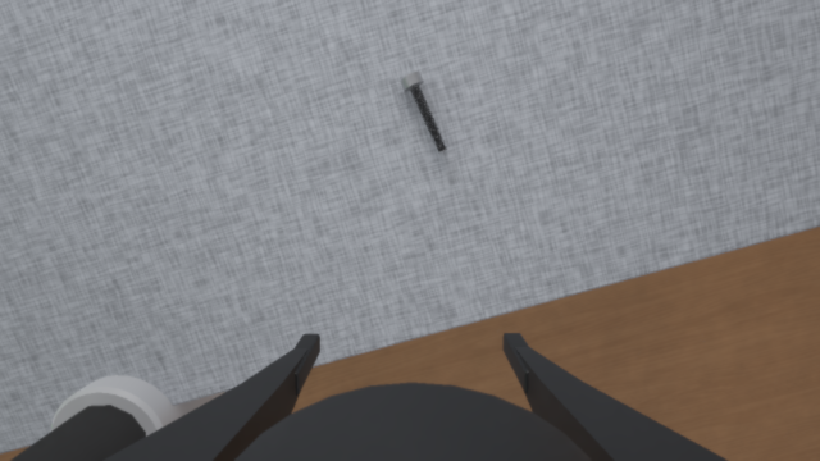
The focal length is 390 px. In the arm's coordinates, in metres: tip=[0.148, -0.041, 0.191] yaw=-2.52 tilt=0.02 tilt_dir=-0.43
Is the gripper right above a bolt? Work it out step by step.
Bolt: at (423, 106)
Going straight down, the gripper lands at: (412, 271)
Gap right in the image ≈ 0.008 m
Gap up in the image ≈ 0.120 m
Image right, in the arm's axes = (cos(yaw), sin(yaw)) = (cos(-2.52), sin(-2.52)) = (-0.813, -0.582)
Image up, in the arm's axes = (-sin(yaw), cos(yaw)) = (0.582, -0.813)
Move = gap right × image right + gap up × image up = 0.008 × (-0.813, -0.582) + 0.120 × (0.582, -0.813) = (0.063, -0.102) m
Target = tip + move = (0.148, -0.041) + (0.063, -0.102) = (0.211, -0.143) m
Length of the move = √(0.063² + (-0.102)²) = 0.120 m
Lined up (within 0.02 m)? 0.120 ≥ 0.02, so no
